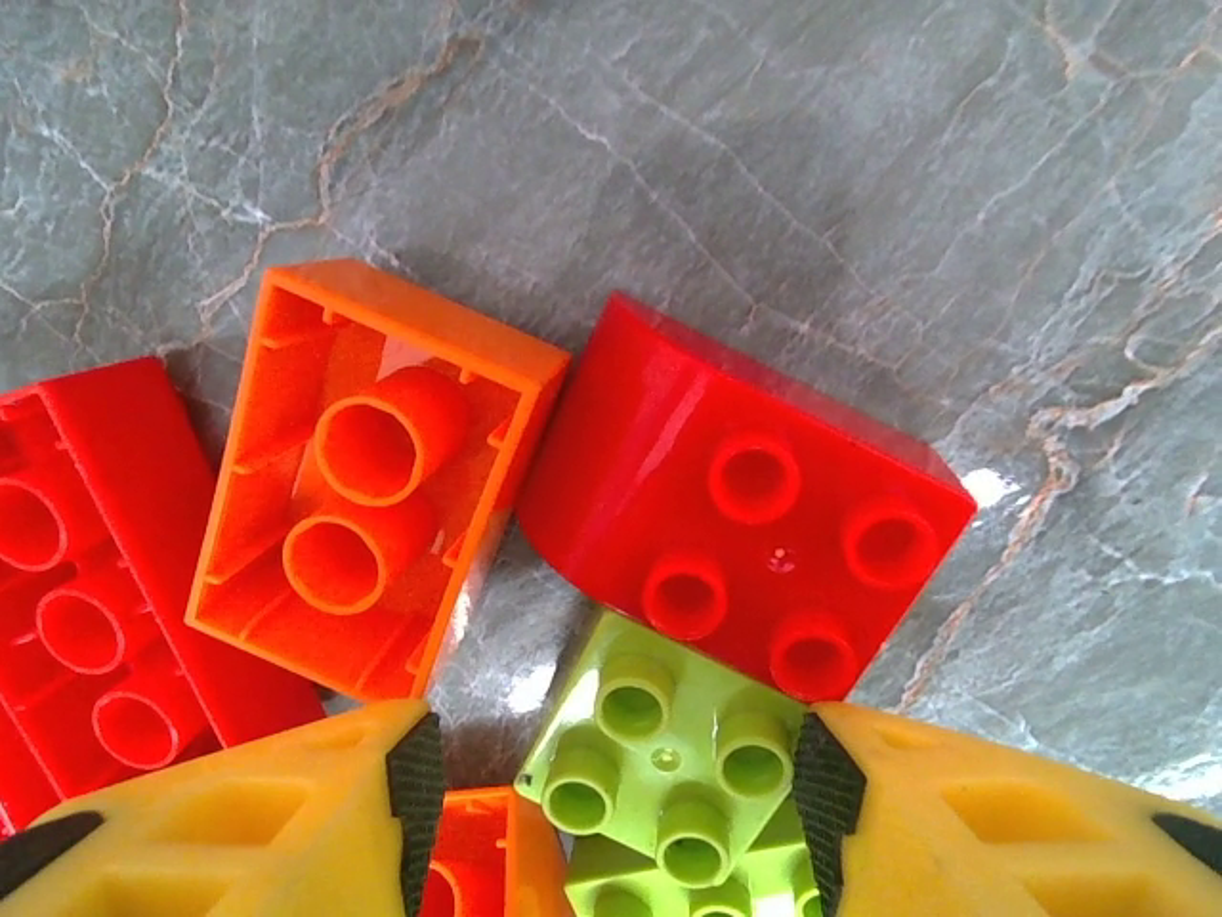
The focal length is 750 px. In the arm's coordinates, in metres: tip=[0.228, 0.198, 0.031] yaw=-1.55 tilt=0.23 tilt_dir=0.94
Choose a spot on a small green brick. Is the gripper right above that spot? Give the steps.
Small green brick: pixel (678, 767)
Where the gripper would land: (621, 733)
Error right in the picture ≈ 0.007 m
Error up in the picture ≈ -0.006 m
Picture right, in the arm's axes = (cos(yaw), sin(yaw)) = (cos(-1.55), sin(-1.55)) = (0.021, -1.000)
Picture up, in the arm's axes = (-sin(yaw), cos(yaw)) = (1.000, 0.021)
Move = error right × picture right + error up × picture up = 0.007 × (0.021, -1.000) + (-0.006) × (1.000, 0.021) = (-0.006, -0.007) m
New position = tip + move = (0.228, 0.198) + (-0.006, -0.007) = (0.222, 0.191) m
Length of the move = √((-0.006)² + (-0.007)²) = 0.009 m
Lined up (within 0.02 m)? 0.009 < 0.02, so yes
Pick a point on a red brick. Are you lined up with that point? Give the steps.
Red brick: pixel (745, 505)
Where the gripper would land: (621, 733)
Error right in the picture ≈ 0.014 m
Error up in the picture ≈ 0.032 m
Picture right, in the arm's axes = (cos(yaw), sin(yaw)) = (cos(-1.55), sin(-1.55)) = (0.021, -1.000)
Picture up, in the arm's axes = (-sin(yaw), cos(yaw)) = (1.000, 0.021)
Move = error right × picture right + error up × picture up = 0.014 × (0.021, -1.000) + 0.032 × (1.000, 0.021) = (0.032, -0.013) m
New position = tip + move = (0.228, 0.198) + (0.032, -0.013) = (0.260, 0.185) m
Length of the move = √(0.032² + (-0.013)²) = 0.035 m
Lined up (within 0.02 m)? 0.035 ≥ 0.02, so no
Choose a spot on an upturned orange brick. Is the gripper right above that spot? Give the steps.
Upturned orange brick: pixel (373, 480)
Where the gripper would land: (621, 733)
Error right in the picture ≈ -0.029 m
Error up in the picture ≈ 0.033 m
Picture right, in the arm's axes = (cos(yaw), sin(yaw)) = (cos(-1.55), sin(-1.55)) = (0.021, -1.000)
Picture up, in the arm's axes = (-sin(yaw), cos(yaw)) = (1.000, 0.021)
Move = error right × picture right + error up × picture up = -0.029 × (0.021, -1.000) + 0.033 × (1.000, 0.021) = (0.032, 0.030) m
New position = tip + move = (0.228, 0.198) + (0.032, 0.030) = (0.260, 0.228) m
Length of the move = √(0.032² + 0.030²) = 0.044 m
Lined up (within 0.02 m)? 0.044 ≥ 0.02, so no
